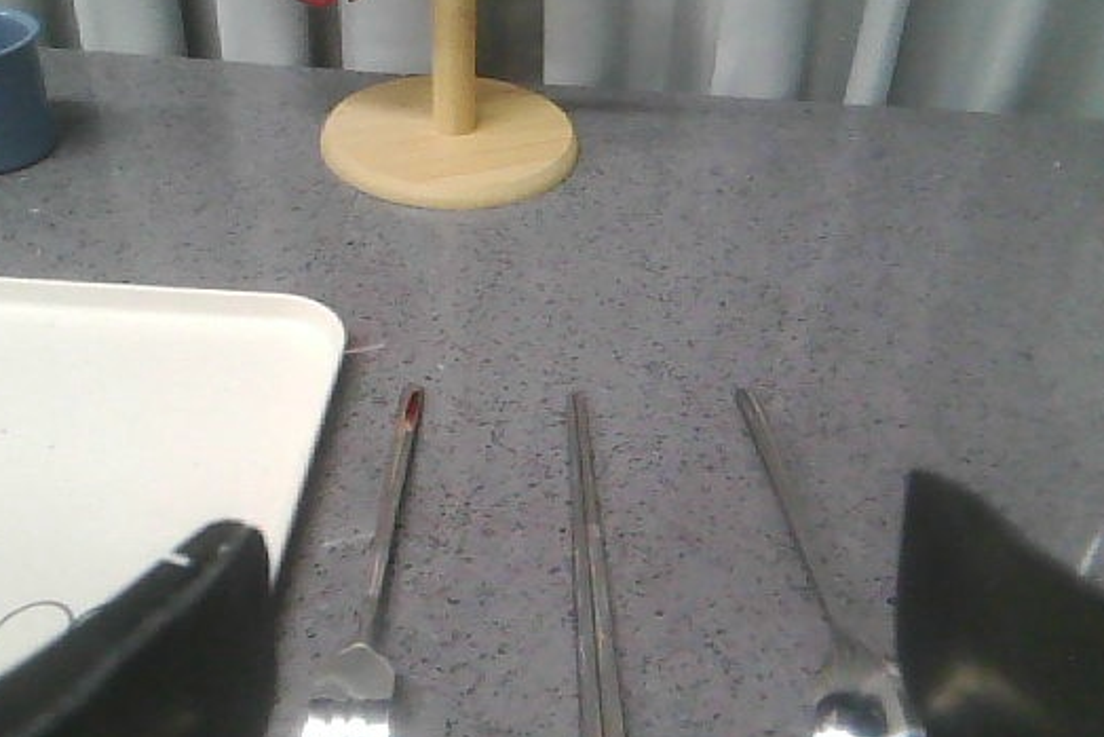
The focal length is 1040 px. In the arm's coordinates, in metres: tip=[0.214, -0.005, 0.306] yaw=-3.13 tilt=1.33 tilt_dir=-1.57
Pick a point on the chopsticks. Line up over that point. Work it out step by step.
Chopsticks: pixel (589, 668)
Going straight down, the gripper lands: below the picture
Offset right in the picture ≈ 0.004 m
Offset up in the picture ≈ 0.133 m
Picture right, in the arm's axes = (cos(yaw), sin(yaw)) = (cos(-3.13), sin(-3.13)) = (-1.000, -0.012)
Picture up, in the arm's axes = (-sin(yaw), cos(yaw)) = (0.012, -1.000)
Move = offset right * picture right + offset up * picture up = 0.004 * (-1.000, -0.012) + 0.133 * (0.012, -1.000) = (-0.002, -0.133) m
Goal = tip + move = (0.214, -0.005) + (-0.002, -0.133) = (0.212, -0.138) m
Distance to move = sqrt((-0.002)^2 + (-0.133)^2) = 0.133 m
Lined up to begin with (within 0.02 m)? 0.133 >= 0.02, so no
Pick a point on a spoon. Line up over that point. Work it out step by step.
Spoon: pixel (832, 668)
Going straight down, the gripper lands: below the picture
Offset right in the picture ≈ 0.084 m
Offset up in the picture ≈ 0.137 m
Picture right, in the arm's axes = (cos(yaw), sin(yaw)) = (cos(-3.13), sin(-3.13)) = (-1.000, -0.012)
Picture up, in the arm's axes = (-sin(yaw), cos(yaw)) = (0.012, -1.000)
Move = offset right * picture right + offset up * picture up = 0.084 * (-1.000, -0.012) + 0.137 * (0.012, -1.000) = (-0.082, -0.138) m
Goal = tip + move = (0.214, -0.005) + (-0.082, -0.138) = (0.132, -0.143) m
Distance to move = sqrt((-0.082)^2 + (-0.138)^2) = 0.161 m
Lined up to begin with (within 0.02 m)? 0.161 >= 0.02, so no
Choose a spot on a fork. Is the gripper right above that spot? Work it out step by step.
Fork: pixel (378, 605)
Going straight down, the gripper lands: below the picture
Offset right in the picture ≈ -0.067 m
Offset up in the picture ≈ 0.156 m
Picture right, in the arm's axes = (cos(yaw), sin(yaw)) = (cos(-3.13), sin(-3.13)) = (-1.000, -0.012)
Picture up, in the arm's axes = (-sin(yaw), cos(yaw)) = (0.012, -1.000)
Move = offset right * picture right + offset up * picture up = -0.067 * (-1.000, -0.012) + 0.156 * (0.012, -1.000) = (0.069, -0.155) m
Goal = tip + move = (0.214, -0.005) + (0.069, -0.155) = (0.283, -0.160) m
Distance to move = sqrt(0.069^2 + (-0.155)^2) = 0.170 m
Lined up (within 0.02 m)? 0.170 >= 0.02, so no
